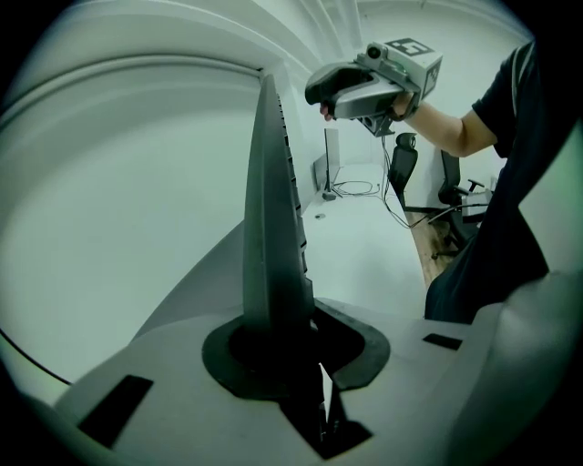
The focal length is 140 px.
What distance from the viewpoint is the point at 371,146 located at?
4.365 feet

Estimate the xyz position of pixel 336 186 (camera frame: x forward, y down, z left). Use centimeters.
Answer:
(112.4, -39.4, -40.4)

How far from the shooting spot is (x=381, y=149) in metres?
1.30

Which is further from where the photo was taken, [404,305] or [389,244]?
[389,244]

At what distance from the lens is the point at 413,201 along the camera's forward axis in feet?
5.91

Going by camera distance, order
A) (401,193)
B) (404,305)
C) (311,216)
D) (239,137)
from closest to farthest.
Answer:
(404,305), (239,137), (311,216), (401,193)

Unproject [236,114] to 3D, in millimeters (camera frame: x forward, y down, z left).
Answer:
(591, -646, 294)

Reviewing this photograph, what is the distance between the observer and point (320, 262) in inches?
21.89

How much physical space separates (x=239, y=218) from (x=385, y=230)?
2.511ft

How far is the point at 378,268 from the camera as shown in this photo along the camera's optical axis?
456mm

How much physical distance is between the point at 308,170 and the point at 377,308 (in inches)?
40.98

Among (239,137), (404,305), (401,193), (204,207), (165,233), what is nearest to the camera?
(404,305)

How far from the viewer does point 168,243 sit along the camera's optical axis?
0.42m

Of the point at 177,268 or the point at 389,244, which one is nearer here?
the point at 177,268

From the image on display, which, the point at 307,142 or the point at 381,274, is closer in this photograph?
the point at 381,274

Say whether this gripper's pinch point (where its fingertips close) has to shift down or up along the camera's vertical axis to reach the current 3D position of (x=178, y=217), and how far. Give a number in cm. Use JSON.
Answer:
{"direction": "up", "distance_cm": 10.9}

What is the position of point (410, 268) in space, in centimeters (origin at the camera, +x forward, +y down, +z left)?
(41.1, 14.2, -45.4)

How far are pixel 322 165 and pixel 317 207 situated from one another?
1.844 feet

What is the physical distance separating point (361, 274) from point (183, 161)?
2.653 ft

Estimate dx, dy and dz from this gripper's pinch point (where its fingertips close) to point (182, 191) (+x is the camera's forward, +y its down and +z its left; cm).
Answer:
(33.8, -21.0, 42.8)

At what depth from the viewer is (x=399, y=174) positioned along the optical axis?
1.11 metres

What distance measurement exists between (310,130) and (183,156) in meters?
0.99

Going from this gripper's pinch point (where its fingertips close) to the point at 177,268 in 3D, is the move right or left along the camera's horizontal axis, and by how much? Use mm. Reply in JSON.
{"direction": "left", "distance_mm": 463}

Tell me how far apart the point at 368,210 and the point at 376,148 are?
1142 millimetres

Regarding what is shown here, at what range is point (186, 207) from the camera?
47.1 cm

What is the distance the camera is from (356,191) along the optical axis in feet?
3.27

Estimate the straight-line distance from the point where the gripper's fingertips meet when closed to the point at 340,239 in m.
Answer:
0.58
